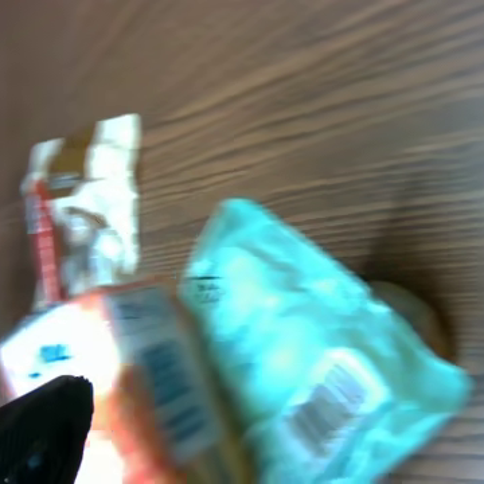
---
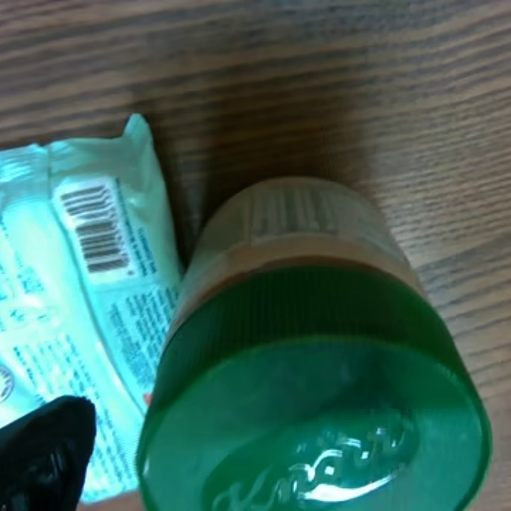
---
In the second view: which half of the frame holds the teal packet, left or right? left
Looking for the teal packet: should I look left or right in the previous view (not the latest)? right
